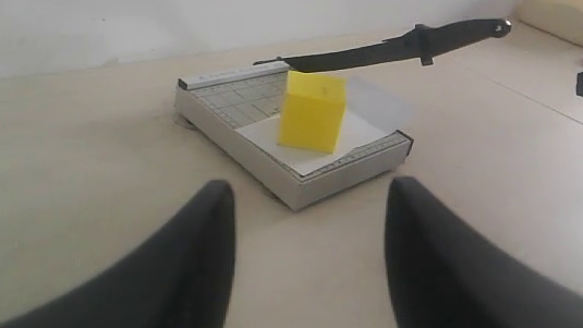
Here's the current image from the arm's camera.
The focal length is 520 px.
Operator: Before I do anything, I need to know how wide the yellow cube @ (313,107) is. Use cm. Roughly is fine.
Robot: 6 centimeters, roughly.
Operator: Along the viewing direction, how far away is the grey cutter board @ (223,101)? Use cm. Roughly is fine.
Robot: Close to 60 centimeters.
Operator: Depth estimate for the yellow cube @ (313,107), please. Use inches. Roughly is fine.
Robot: I'd say 21 inches.
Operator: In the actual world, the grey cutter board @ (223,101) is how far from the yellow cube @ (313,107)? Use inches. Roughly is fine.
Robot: 5 inches or so.
